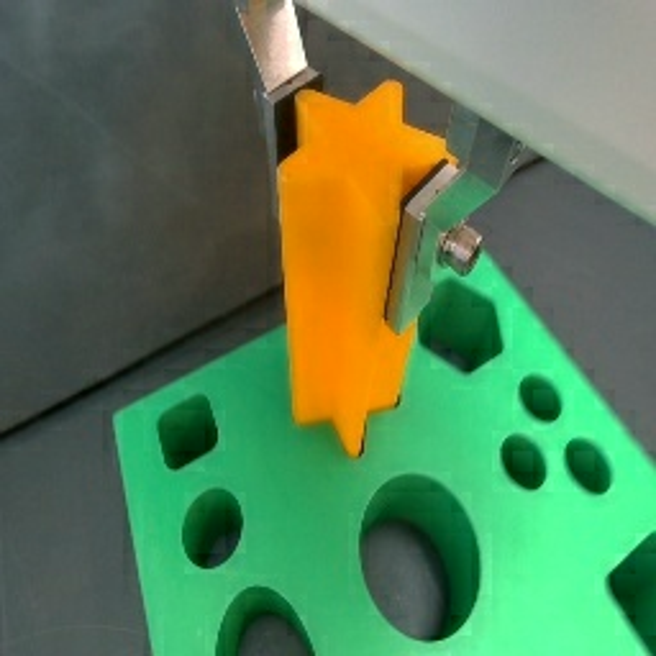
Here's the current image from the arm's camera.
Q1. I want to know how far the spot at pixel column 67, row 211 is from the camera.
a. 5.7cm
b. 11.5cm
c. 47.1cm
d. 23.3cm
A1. d.

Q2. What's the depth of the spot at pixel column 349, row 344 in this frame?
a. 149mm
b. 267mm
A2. a.

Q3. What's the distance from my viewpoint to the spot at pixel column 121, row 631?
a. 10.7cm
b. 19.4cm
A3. b.

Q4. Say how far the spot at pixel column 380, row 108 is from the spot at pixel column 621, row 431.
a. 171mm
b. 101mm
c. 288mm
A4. a.

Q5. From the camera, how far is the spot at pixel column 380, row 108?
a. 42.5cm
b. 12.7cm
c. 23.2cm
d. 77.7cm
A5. b.

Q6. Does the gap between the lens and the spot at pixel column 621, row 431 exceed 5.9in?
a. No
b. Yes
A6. b.

